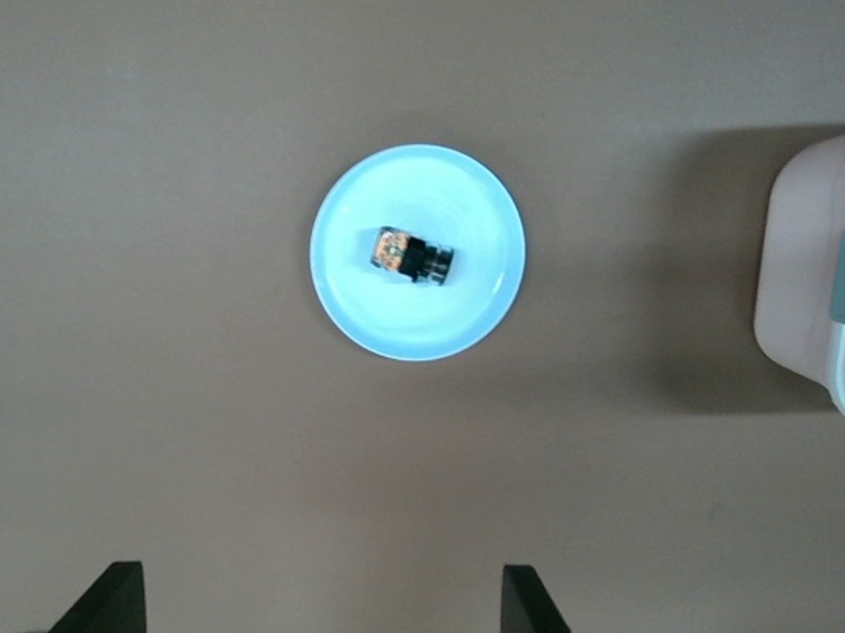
Looking at the image, does the pale blue plate located at x=427, y=190 sit to the right of the end effector? Answer yes or no.
Yes.
On the wrist camera, does the arm need to shift up or down to be pointed dead at the pale blue plate located at x=427, y=190?
Up.
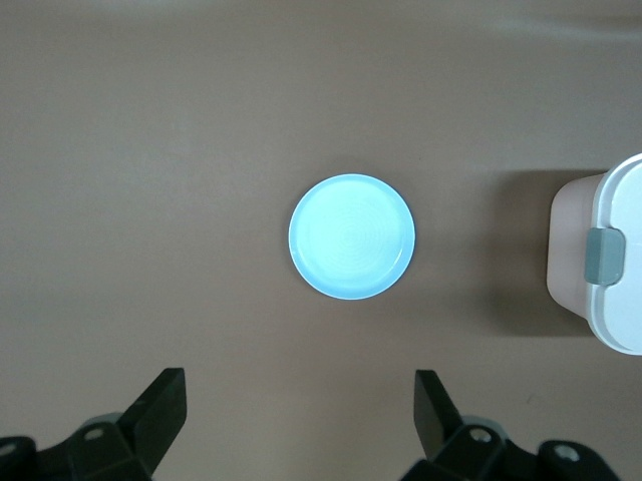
Looking at the image, does the pale blue plate located at x=351, y=224 sit to the right of the end effector? Answer yes or no.
Yes.
On the wrist camera, does the arm need to shift up or down to be pointed dead at the pale blue plate located at x=351, y=224?
Up.
